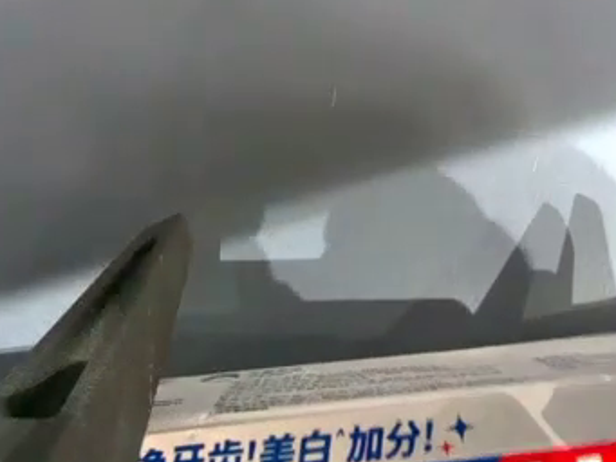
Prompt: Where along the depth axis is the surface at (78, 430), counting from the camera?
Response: 3.1 in, roughly.

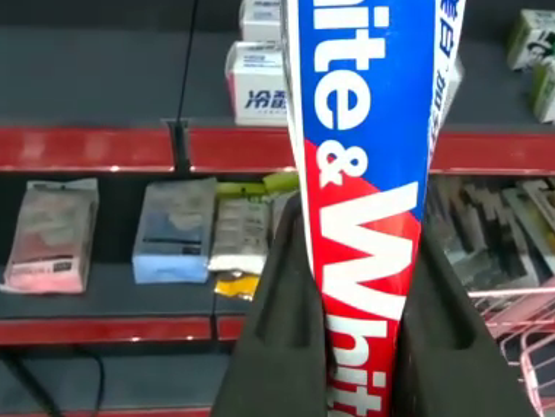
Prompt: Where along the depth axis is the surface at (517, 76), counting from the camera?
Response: 18.3 in, roughly.

